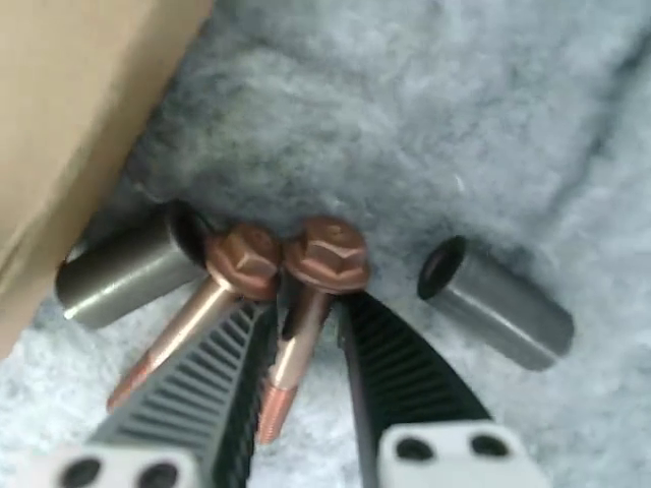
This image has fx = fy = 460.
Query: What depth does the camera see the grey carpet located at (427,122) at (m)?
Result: Roughly 0.111 m
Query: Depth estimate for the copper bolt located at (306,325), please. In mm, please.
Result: Roughly 118 mm
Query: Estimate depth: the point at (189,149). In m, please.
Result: Roughly 0.116 m
